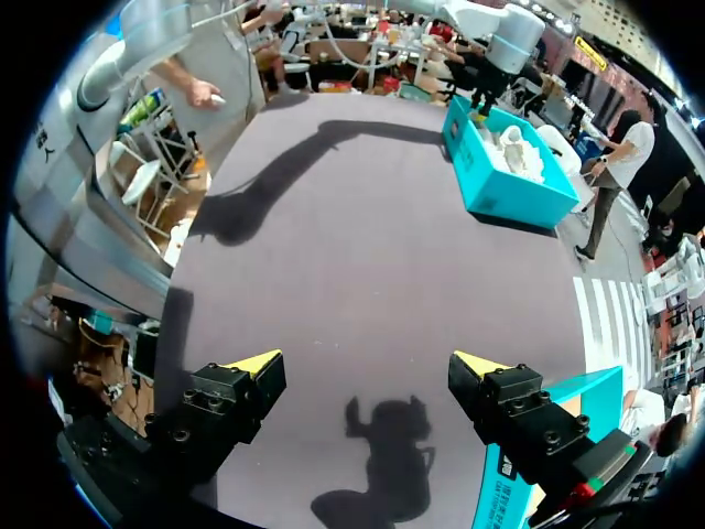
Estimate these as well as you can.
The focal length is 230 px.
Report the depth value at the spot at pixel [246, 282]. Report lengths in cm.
38 cm or so.
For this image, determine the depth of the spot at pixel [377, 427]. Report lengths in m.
About 0.30 m from the camera.
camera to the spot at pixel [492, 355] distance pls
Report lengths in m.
I'd estimate 0.36 m.
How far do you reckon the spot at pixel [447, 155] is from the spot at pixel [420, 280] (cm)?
Close to 41 cm.
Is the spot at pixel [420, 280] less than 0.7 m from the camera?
Yes
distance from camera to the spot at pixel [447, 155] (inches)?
Somewhere near 23 in.
